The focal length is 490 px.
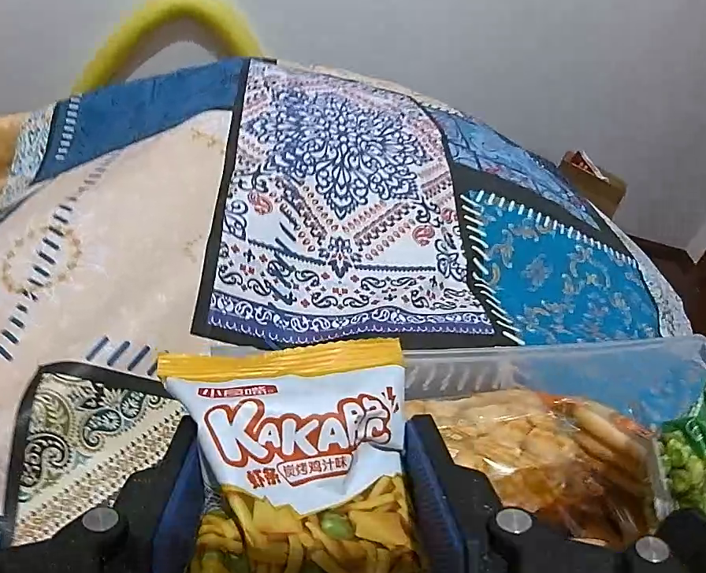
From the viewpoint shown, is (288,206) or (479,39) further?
(479,39)

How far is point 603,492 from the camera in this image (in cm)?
16.2

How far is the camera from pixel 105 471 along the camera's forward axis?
18.3 centimetres

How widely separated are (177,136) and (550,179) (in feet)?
1.194

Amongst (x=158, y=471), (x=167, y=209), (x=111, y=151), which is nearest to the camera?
(x=158, y=471)

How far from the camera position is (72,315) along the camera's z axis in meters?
0.213

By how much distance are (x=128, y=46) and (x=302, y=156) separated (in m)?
0.929

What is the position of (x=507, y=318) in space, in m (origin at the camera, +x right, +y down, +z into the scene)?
(0.095, 0.019, 0.287)

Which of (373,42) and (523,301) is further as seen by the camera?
(373,42)

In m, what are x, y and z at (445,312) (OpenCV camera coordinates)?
(0.054, 0.015, 0.278)

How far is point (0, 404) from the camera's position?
0.173 meters

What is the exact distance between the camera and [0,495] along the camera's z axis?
154 millimetres

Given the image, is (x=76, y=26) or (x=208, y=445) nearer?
(x=208, y=445)

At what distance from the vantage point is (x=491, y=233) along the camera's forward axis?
0.340 m

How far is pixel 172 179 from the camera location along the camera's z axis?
288 millimetres

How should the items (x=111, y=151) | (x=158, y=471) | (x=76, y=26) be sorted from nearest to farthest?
(x=158, y=471) → (x=111, y=151) → (x=76, y=26)

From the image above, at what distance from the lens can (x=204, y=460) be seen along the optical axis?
0.324 feet

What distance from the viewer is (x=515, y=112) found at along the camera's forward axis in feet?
4.221

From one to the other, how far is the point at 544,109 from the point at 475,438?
4.517 feet

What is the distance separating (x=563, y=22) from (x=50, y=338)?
1.368m

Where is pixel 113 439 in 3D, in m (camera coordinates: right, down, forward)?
(-0.107, 0.069, 0.192)

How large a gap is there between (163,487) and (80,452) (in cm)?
13.3

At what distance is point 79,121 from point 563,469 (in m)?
0.479
